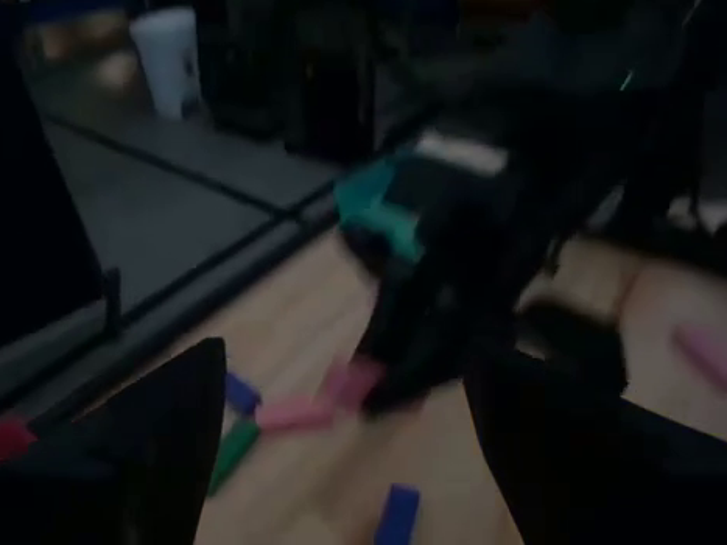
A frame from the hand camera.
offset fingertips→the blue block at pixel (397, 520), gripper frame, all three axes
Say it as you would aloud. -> Right sixty-nine millimetres / down two hundred seventy-seven millimetres / forward two hundred nineteen millimetres
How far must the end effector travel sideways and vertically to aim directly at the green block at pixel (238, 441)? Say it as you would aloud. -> Left sixty-nine millimetres / down two hundred sixty-three millimetres
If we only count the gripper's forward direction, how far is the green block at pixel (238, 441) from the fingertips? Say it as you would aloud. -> Three hundred millimetres
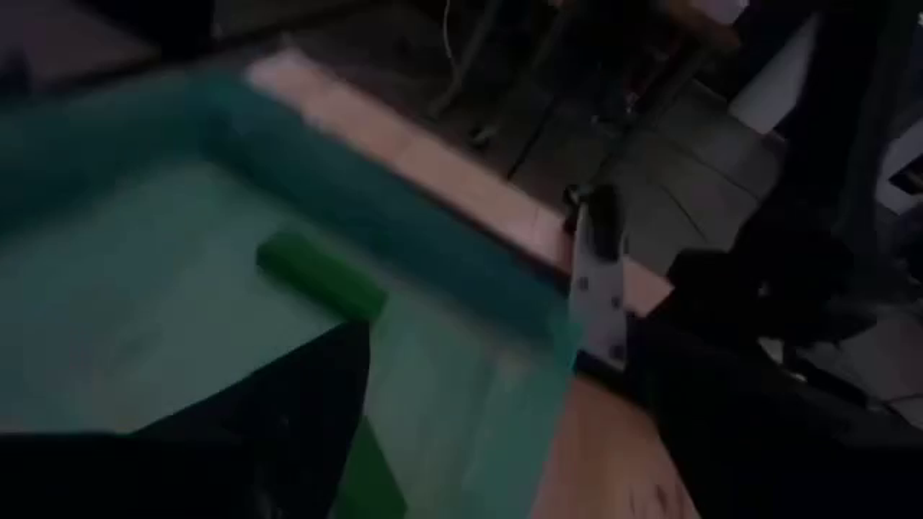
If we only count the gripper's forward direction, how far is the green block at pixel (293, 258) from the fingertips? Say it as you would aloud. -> One hundred fifty-one millimetres
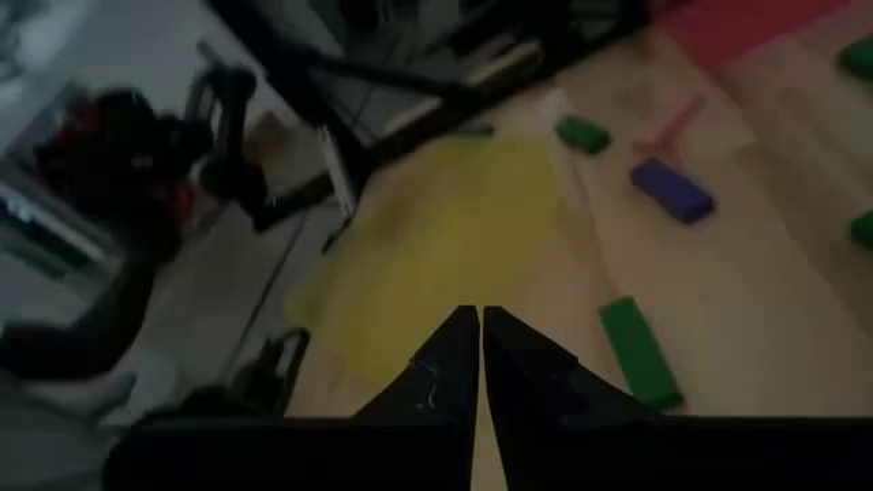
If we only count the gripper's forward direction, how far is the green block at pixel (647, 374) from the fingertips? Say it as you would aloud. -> One hundred thirteen millimetres
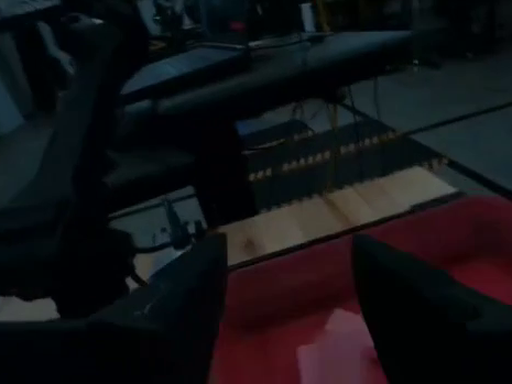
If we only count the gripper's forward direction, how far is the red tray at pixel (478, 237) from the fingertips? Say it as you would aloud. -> One hundred seventy-eight millimetres
